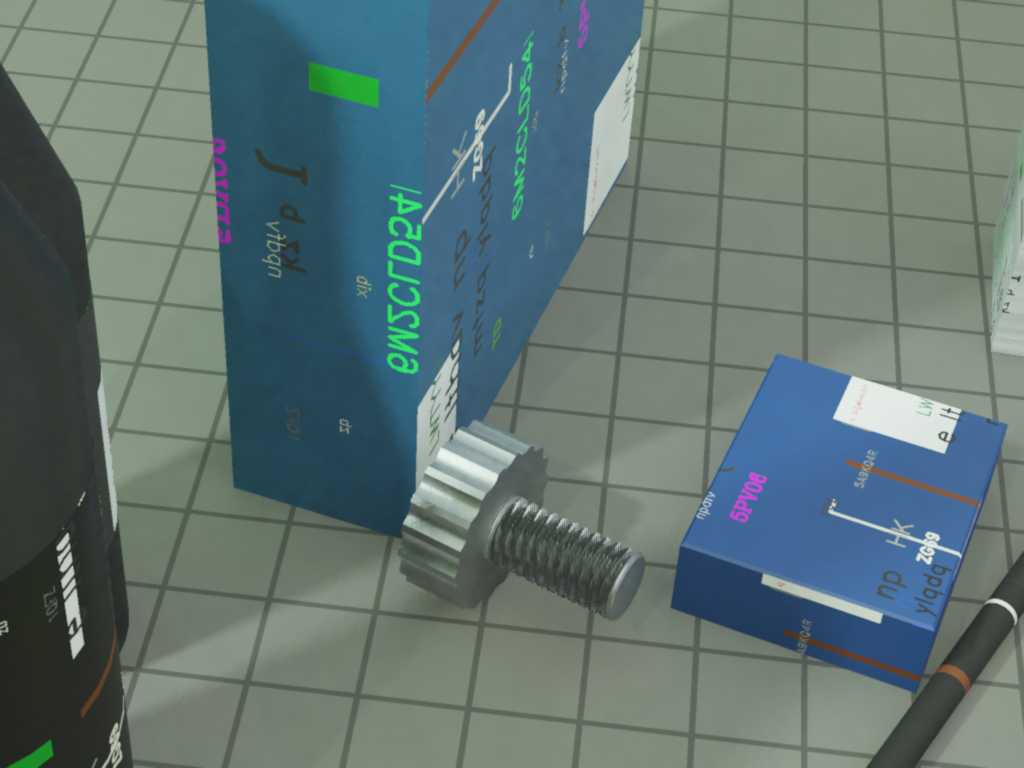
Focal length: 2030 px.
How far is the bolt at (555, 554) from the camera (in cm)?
53.3
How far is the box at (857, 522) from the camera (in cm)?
54.2
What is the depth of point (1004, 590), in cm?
55.4
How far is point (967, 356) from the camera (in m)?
0.640
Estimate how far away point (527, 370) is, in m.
0.625
